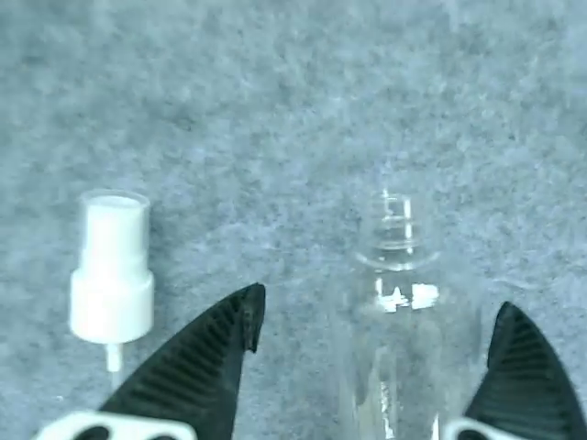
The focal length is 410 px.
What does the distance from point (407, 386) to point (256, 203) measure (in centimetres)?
8.4

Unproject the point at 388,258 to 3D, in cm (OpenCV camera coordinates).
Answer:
(2.7, 1.2, 13.1)

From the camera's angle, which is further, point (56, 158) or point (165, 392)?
point (56, 158)

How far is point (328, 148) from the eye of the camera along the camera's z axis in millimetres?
118

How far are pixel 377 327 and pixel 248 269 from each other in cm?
4.8

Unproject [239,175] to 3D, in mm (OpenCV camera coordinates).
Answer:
(-19, -13, 121)

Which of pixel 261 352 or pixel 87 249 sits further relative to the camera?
pixel 261 352

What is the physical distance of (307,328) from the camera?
0.140 m

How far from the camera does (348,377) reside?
147 millimetres

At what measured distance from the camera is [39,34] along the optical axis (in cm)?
10.8

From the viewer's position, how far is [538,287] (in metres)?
0.134

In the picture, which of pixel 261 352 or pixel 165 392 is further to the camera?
pixel 261 352

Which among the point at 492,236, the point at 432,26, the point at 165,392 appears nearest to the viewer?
the point at 165,392

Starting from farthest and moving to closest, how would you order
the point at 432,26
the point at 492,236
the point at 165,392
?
the point at 492,236 → the point at 432,26 → the point at 165,392

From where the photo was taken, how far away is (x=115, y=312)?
0.120 metres

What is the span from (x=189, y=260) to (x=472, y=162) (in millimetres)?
91

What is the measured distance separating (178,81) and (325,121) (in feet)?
0.135

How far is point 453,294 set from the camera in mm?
136

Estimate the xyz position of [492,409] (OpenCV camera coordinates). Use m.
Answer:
(0.036, 0.036, 0.078)

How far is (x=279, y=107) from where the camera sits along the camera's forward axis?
114mm

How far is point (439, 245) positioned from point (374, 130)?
42 millimetres

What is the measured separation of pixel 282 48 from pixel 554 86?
0.074 metres

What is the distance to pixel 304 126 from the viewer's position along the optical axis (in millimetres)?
116
